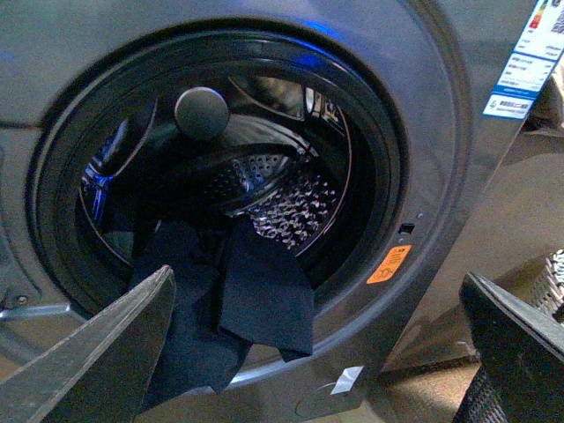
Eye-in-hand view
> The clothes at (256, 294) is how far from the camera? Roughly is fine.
around 43 centimeters
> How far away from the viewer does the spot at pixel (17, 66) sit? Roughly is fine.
around 22 centimeters
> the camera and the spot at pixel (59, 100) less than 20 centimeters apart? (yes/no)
no
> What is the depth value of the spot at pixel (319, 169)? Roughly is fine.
around 77 centimeters
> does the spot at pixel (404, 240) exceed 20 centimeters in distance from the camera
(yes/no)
yes
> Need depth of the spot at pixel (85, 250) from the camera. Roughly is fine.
around 34 centimeters
